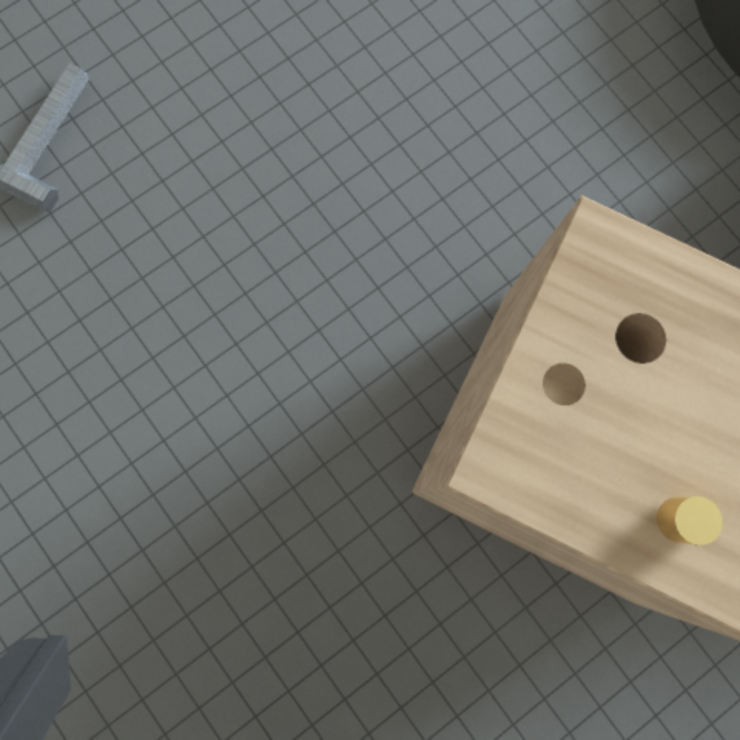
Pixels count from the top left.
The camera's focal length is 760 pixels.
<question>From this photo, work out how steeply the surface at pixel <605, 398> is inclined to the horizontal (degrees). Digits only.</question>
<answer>0</answer>
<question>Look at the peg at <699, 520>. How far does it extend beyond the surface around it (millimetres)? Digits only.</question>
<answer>8</answer>
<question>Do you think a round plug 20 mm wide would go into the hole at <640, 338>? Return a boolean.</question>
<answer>False</answer>
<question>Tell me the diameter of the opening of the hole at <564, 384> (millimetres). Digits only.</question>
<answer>8</answer>
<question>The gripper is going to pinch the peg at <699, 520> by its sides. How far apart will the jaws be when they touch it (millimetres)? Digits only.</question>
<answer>9</answer>
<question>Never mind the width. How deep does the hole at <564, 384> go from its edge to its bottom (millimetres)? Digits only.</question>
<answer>3</answer>
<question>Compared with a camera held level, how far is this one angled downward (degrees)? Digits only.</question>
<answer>80</answer>
